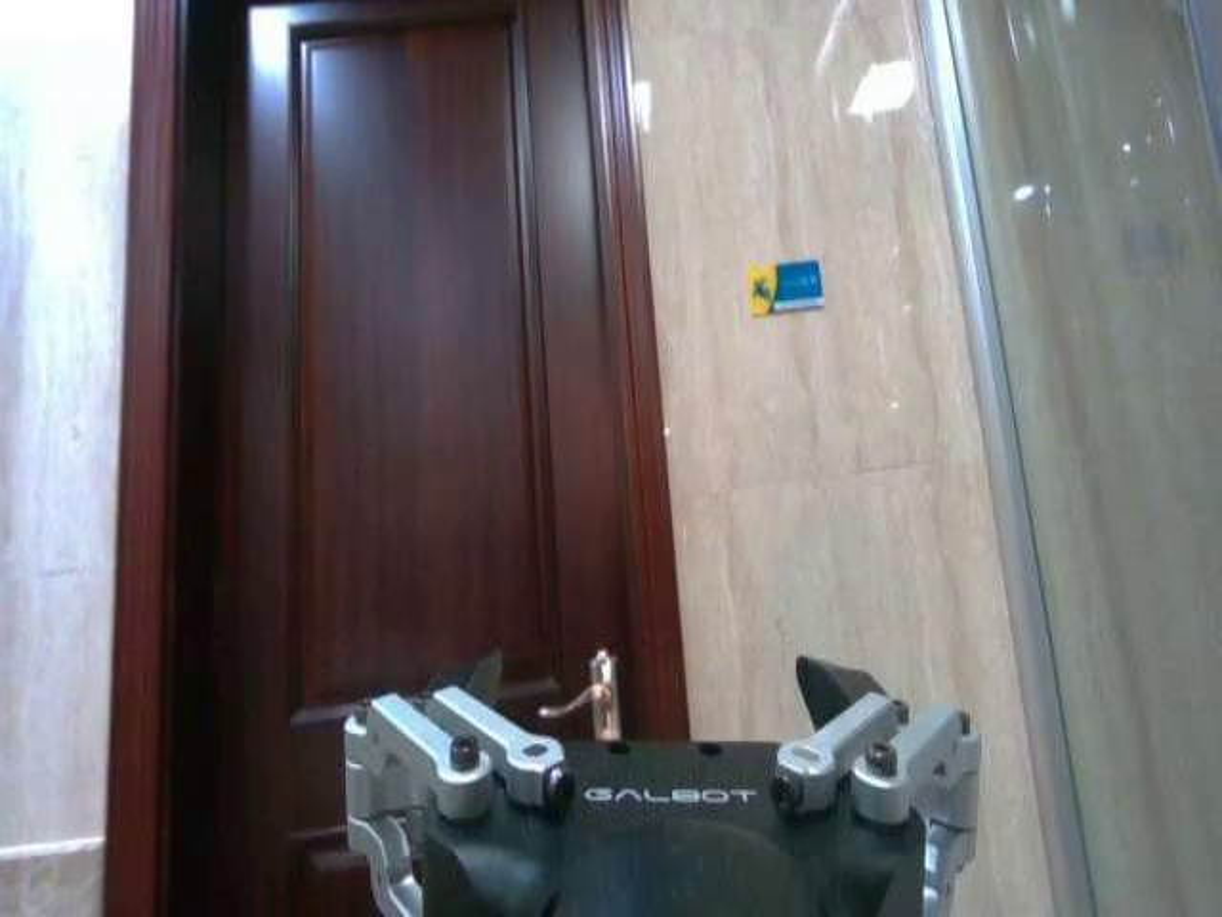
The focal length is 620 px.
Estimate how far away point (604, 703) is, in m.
0.978
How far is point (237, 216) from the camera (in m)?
1.113
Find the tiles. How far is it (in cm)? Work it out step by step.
Position in the image: (883, 88)
Edges: (671, 482), (980, 436)
Apparent size = √((980 − 671)² + (482 − 436)²) = 312 px
Physical size ≈ 48.6 cm
Distance from the camera = focal length × physical size / apparent size = 620 × 48.6 / 312 = 96.6 cm
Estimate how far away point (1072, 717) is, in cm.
84.2
